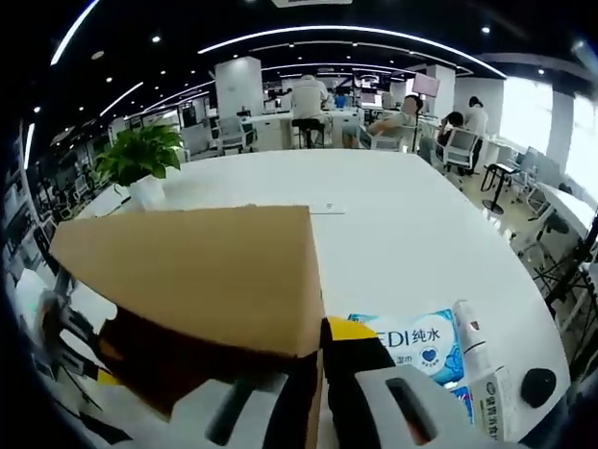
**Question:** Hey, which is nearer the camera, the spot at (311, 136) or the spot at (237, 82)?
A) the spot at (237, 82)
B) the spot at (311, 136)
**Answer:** B

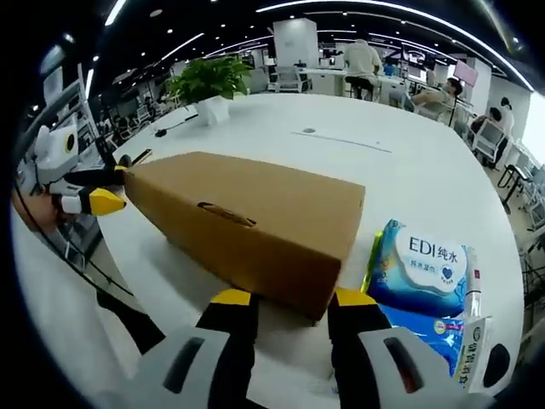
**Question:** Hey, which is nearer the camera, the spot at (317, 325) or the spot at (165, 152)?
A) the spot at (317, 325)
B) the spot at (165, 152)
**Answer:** A

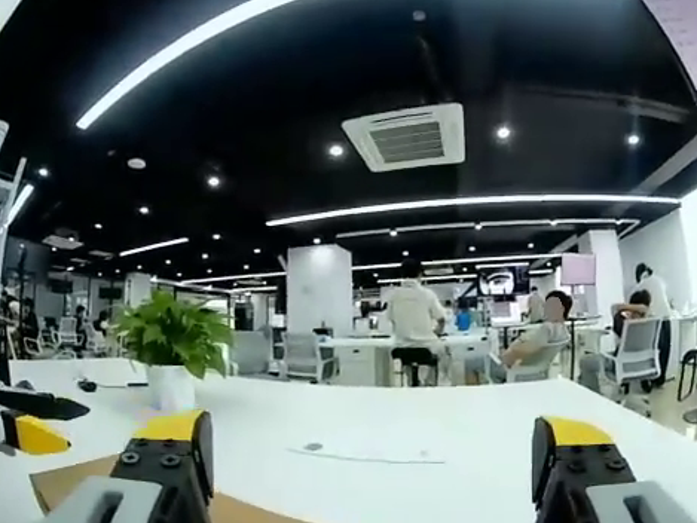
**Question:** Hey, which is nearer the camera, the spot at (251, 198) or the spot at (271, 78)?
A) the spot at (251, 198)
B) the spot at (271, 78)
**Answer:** B

